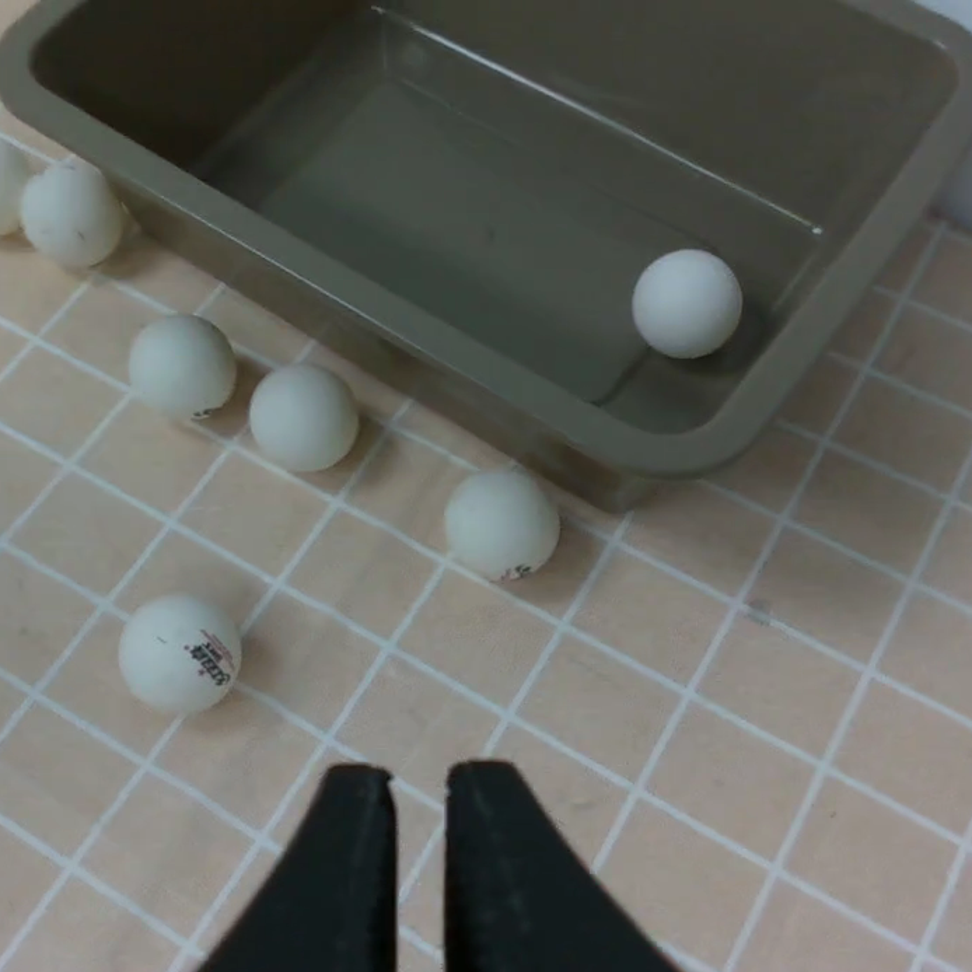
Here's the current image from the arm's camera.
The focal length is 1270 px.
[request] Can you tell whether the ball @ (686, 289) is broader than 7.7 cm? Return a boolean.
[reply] False
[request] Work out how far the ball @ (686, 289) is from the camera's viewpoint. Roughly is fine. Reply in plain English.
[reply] The distance from the camera to the ball @ (686, 289) is 47 cm.
